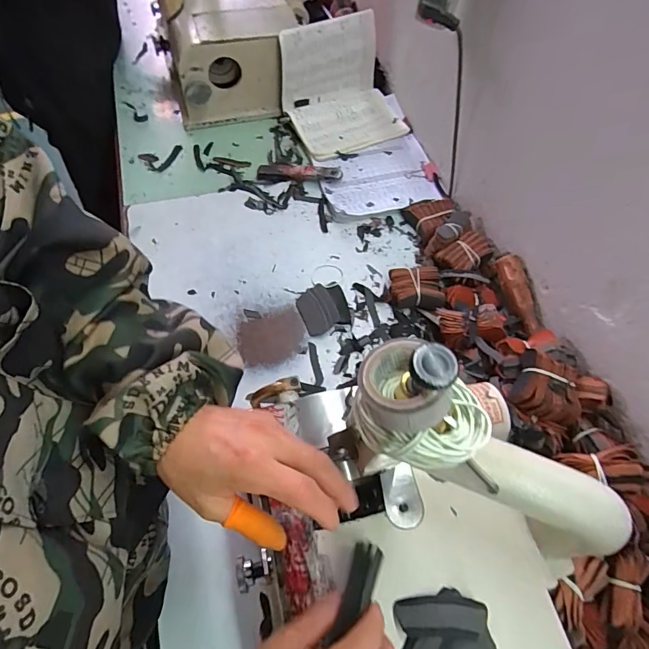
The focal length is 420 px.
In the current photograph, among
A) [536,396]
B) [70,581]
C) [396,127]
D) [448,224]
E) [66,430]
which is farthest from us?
[396,127]

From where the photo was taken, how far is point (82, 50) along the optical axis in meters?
0.724

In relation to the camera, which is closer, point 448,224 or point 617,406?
point 617,406

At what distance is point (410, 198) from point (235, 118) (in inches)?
14.60

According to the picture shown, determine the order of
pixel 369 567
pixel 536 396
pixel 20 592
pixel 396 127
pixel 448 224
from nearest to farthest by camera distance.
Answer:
1. pixel 20 592
2. pixel 369 567
3. pixel 536 396
4. pixel 448 224
5. pixel 396 127

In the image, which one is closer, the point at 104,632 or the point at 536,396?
the point at 104,632

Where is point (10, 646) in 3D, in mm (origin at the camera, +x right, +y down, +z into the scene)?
(-150, 153, 200)

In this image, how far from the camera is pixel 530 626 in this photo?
1.119 ft

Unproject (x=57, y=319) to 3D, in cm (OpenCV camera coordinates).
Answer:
(-19.4, -0.3, 30.5)

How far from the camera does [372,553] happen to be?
33.7 cm

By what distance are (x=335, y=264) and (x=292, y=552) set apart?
425 millimetres

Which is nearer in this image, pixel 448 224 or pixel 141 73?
pixel 448 224

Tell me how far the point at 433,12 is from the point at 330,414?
0.526 m

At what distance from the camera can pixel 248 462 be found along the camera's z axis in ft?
0.859

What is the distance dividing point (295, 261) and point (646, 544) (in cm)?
54.2

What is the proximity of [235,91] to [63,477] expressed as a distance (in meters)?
0.730

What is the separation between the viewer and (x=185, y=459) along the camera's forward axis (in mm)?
279

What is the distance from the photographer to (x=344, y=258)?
26.55 inches

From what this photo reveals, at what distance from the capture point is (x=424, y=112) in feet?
2.837

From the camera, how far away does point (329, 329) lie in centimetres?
61.0

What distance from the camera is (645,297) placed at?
41.4 cm

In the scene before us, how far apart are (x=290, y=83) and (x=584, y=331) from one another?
2.065 feet

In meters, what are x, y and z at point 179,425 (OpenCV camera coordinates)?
(-0.099, 0.069, 0.287)
